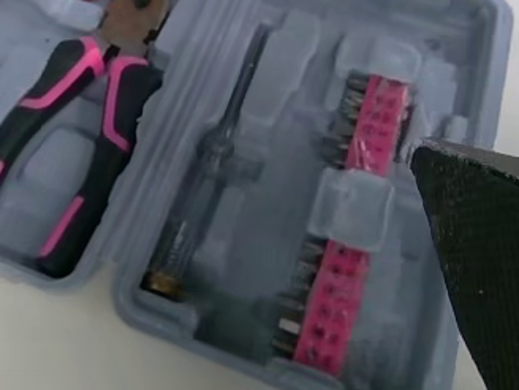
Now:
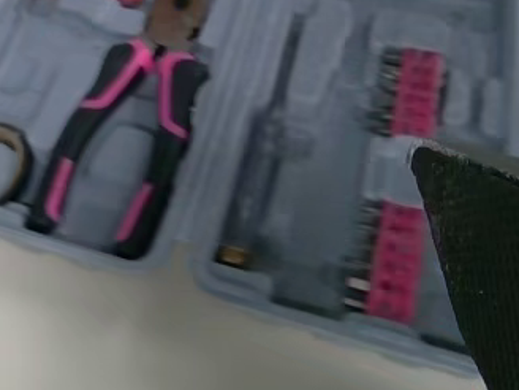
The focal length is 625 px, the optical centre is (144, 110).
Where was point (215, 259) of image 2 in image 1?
[142, 285]
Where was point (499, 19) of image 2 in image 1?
[474, 52]
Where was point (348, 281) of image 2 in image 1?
[280, 322]
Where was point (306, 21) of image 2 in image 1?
[270, 35]
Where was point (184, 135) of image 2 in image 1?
[126, 147]
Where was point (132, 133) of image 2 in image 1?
[72, 138]
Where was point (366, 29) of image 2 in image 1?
[334, 49]
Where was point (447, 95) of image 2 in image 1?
[408, 130]
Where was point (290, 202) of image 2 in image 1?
[230, 228]
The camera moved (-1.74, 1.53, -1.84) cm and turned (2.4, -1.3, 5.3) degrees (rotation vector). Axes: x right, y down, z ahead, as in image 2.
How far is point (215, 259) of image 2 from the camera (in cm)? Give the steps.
In image 1: (142, 285)
Lens distortion: small
Without the rotation = (142, 285) rotated by (-2.4, 1.3, -5.3) degrees = (174, 312)
Disparity in y = 312 − 259 = 53 px
Pixels from centre = 312 − 110 = 202 px
Depth = (focal length × move down − pixels from centre × move ahead) / disparity = (625 × 1.53 − 202 × (-1.84)) / 53 = (956.25 − (-371.68)) / 53 = 1327.93 / 53 = 25.1 cm
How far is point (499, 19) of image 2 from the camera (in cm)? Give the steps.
In image 1: (474, 52)
Lens distortion: small
Without the rotation = (474, 52) rotated by (-2.4, 1.3, -5.3) degrees = (485, 47)
Disparity in y = 47 − 19 = 28 px
Pixels from centre = 47 − 110 = -63 px
Depth = (focal length × move down − pixels from centre × move ahead) / disparity = (625 × 1.53 − (-63) × (-1.84)) / 28 = (956.25 − 115.92) / 28 = 840.33 / 28 = 30.0 cm
